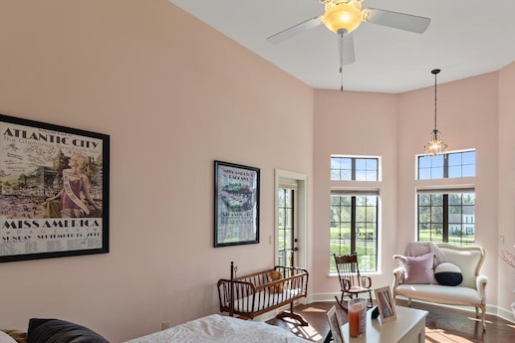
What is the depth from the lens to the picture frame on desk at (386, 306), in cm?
184.9
